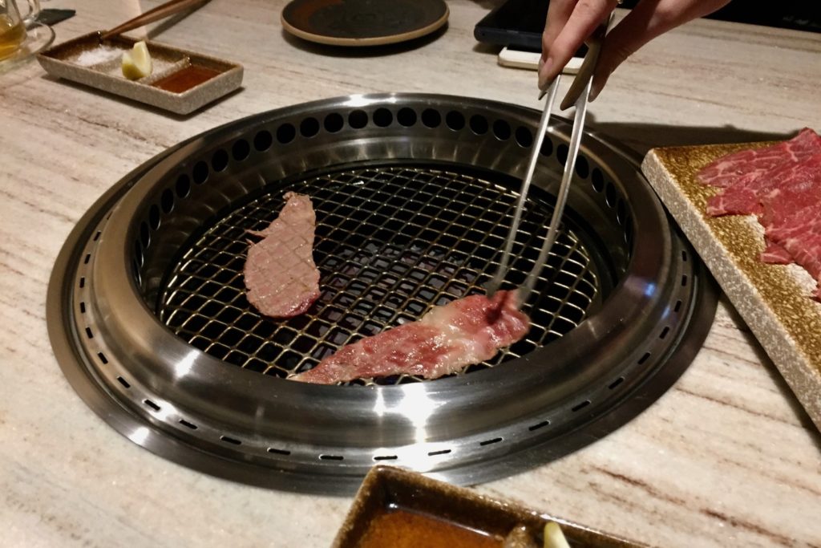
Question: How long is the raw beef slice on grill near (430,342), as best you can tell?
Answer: ~5.2 in

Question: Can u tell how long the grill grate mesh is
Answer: ~10.2 in

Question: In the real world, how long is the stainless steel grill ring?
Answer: ~14.8 in

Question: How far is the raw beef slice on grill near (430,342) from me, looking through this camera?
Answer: ~20.5 in

